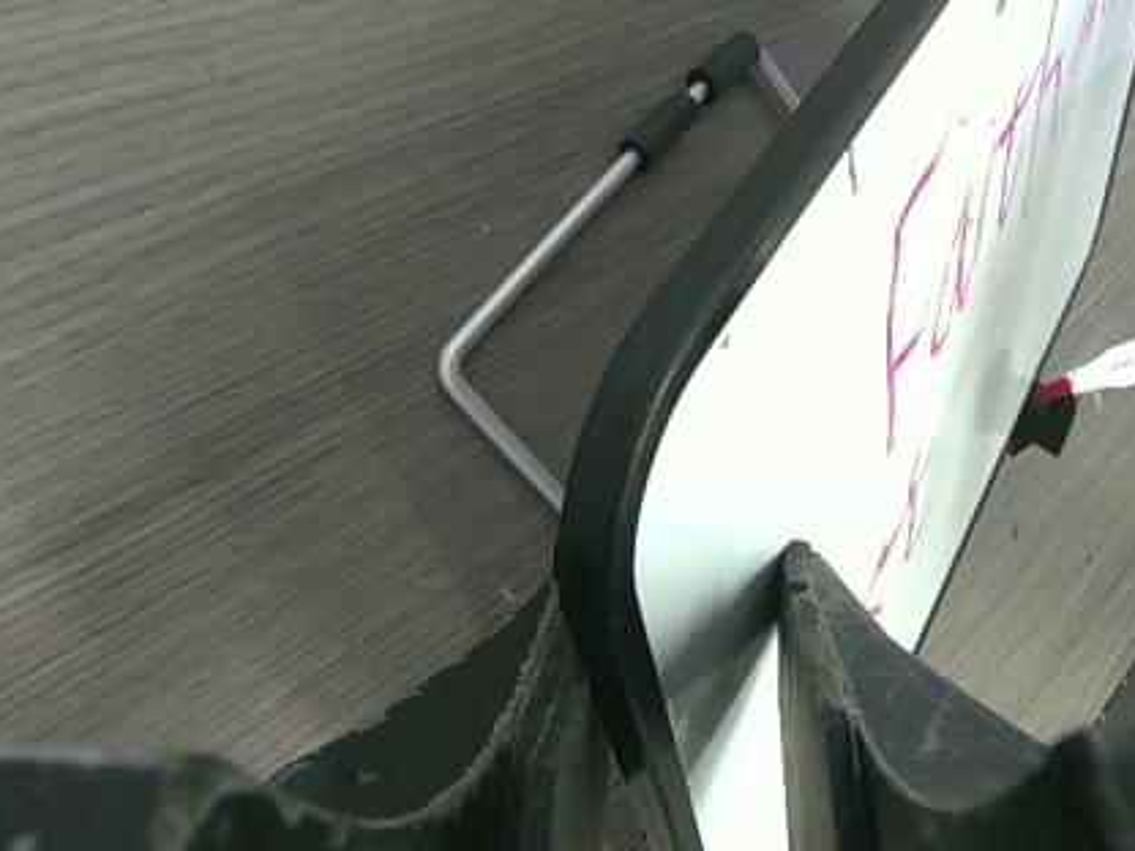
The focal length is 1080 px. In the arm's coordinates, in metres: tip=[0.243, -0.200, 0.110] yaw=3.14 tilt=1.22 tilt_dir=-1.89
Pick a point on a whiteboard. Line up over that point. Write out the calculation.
Whiteboard: pixel (825, 380)
Going straight down, the gripper lands at: (391, 612)
Gap right in the image: about 0.000 m
Gap up in the image: about 0.022 m
Image right, in the arm's axes = (cos(yaw), sin(yaw)) = (cos(3.14), sin(3.14)) = (-1.000, 0.002)
Image up, in the arm's axes = (-sin(yaw), cos(yaw)) = (-0.002, -1.000)
Move = gap right * image right + gap up * image up = 0.000 * (-1.000, 0.002) + 0.022 * (-0.002, -1.000) = (0.000, -0.022) m
Goal = tip + move = (0.243, -0.200) + (0.000, -0.022) = (0.243, -0.222) m
Length of the move = sqrt(0.000^2 + (-0.022)^2) = 0.022 m
Lined up already (within 0.02 m)? 0.022 >= 0.02, so no
